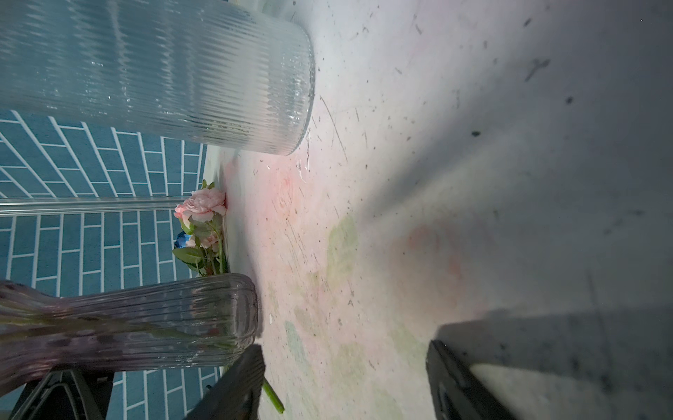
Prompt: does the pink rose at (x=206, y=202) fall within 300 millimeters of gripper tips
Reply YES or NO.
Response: NO.

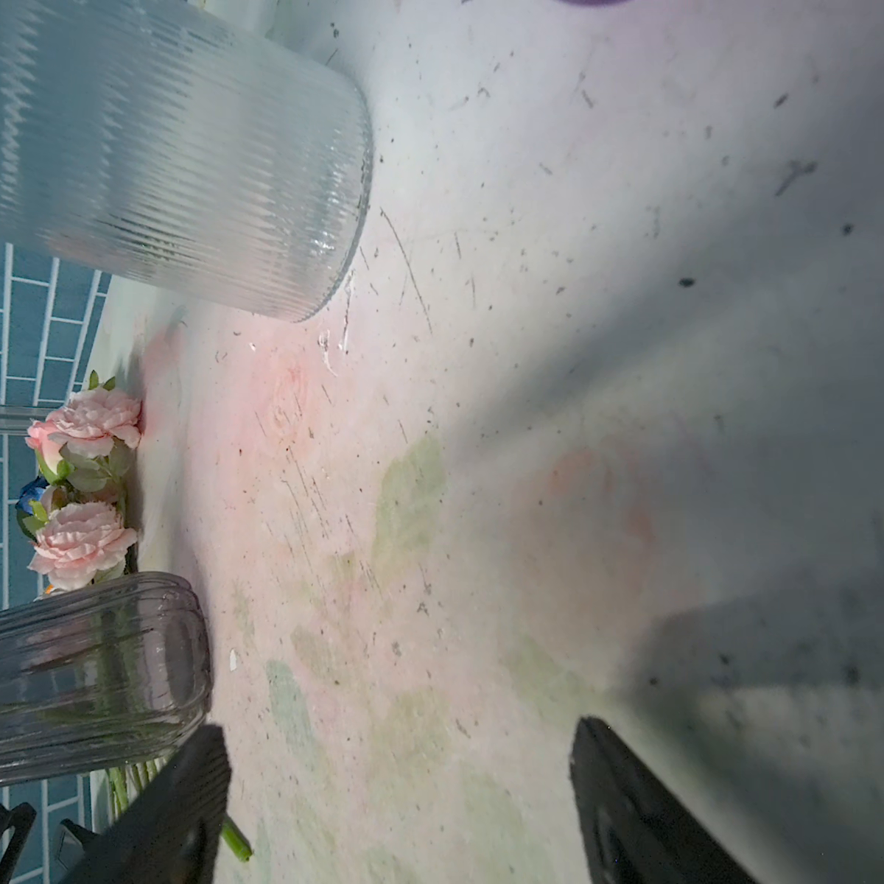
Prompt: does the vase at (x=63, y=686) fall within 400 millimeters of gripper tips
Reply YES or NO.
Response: YES.

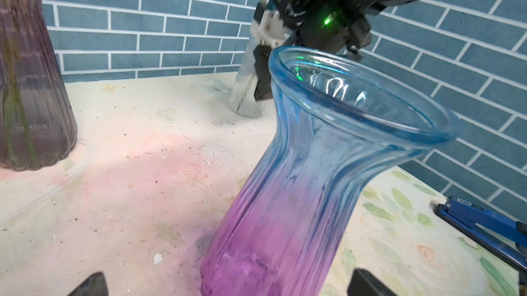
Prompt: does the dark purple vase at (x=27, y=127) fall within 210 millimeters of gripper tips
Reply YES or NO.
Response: NO.

